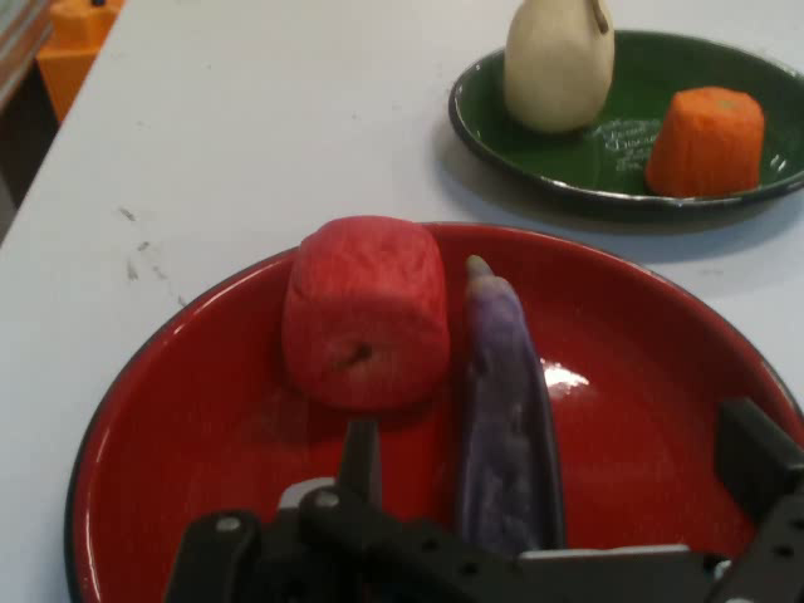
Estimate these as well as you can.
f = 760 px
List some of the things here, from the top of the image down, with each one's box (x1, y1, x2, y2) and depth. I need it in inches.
cream pear-shaped toy: [504, 0, 614, 133]; 17.3 in
orange plastic object: [36, 0, 123, 122]; 32.6 in
green plate: [450, 30, 804, 211]; 17.8 in
orange toy carrot: [646, 87, 765, 197]; 15.4 in
red toy apple: [283, 216, 450, 411]; 10.7 in
red plate: [65, 224, 804, 603]; 11.5 in
purple eggplant: [457, 256, 565, 557]; 9.2 in

